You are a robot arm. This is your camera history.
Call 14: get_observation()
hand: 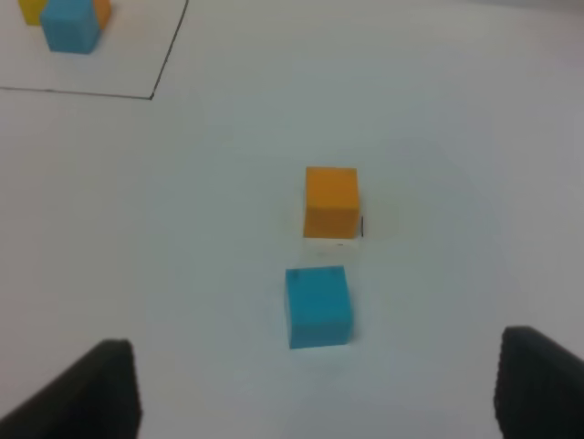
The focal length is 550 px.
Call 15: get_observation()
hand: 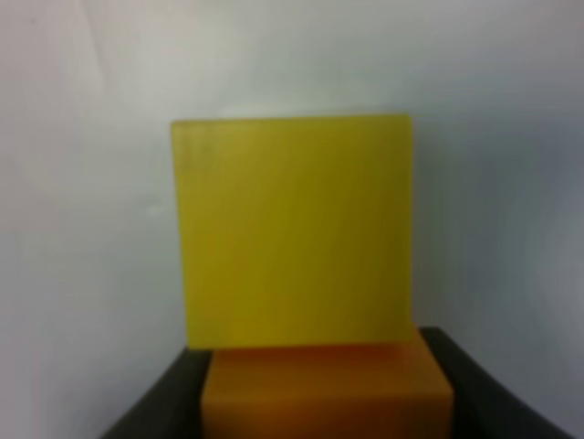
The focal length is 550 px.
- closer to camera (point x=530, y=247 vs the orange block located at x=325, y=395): The orange block located at x=325, y=395
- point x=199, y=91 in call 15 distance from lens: 129 millimeters
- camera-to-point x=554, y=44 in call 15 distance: 130 millimeters
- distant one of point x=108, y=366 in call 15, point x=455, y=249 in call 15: Point x=455, y=249 in call 15
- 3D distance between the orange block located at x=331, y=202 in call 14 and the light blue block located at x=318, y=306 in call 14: 87 millimeters
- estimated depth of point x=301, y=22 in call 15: 127 millimeters
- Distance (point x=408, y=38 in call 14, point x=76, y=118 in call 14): 361 millimeters
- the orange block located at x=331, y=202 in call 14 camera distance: 408 millimeters
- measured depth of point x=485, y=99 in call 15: 132 millimeters
